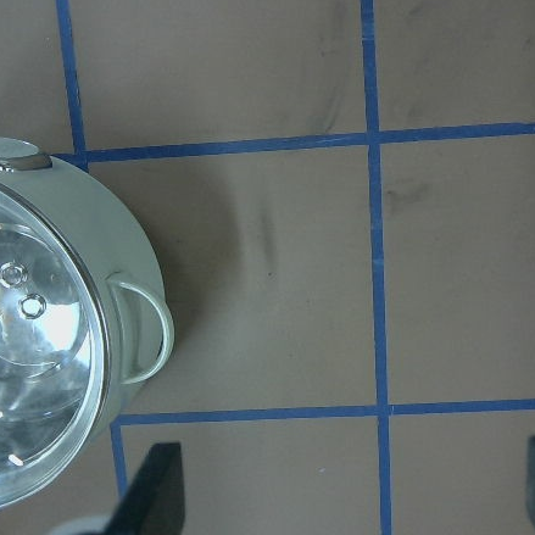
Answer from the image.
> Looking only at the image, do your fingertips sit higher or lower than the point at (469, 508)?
higher
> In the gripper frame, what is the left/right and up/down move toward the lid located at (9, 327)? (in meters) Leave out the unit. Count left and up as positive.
+0.248, -0.034
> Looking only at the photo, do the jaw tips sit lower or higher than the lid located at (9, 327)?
lower
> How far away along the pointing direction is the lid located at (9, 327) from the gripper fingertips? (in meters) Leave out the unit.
0.281
